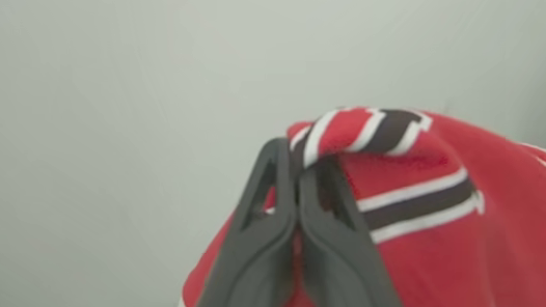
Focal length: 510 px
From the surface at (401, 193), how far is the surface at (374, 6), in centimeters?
61.6
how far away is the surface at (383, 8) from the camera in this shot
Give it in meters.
0.666
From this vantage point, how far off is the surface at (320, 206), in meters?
0.085
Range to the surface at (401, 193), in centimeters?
9.3
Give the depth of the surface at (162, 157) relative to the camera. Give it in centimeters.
71.9
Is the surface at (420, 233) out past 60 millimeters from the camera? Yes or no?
yes
